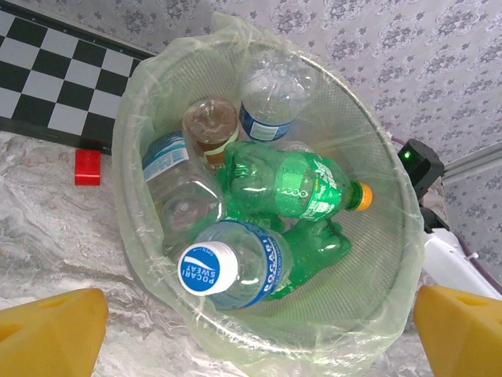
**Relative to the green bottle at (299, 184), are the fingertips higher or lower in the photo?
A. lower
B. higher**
A

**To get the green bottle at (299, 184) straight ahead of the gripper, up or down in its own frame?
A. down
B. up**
A

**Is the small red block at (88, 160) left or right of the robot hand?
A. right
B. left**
B

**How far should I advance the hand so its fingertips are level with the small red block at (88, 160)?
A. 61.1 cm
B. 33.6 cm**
B

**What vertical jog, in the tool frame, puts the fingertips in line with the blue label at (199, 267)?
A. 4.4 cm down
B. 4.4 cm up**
A

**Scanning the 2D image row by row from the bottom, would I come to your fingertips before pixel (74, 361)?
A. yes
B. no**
B

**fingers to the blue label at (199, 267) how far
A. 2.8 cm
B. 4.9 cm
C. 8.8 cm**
C

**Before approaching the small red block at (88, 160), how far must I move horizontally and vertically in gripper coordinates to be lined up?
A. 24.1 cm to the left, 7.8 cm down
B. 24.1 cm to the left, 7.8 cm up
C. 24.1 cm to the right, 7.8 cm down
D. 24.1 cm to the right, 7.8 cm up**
A

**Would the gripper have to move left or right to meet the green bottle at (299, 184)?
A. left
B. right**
B

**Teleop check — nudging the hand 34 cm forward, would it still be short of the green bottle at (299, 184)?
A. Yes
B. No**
B

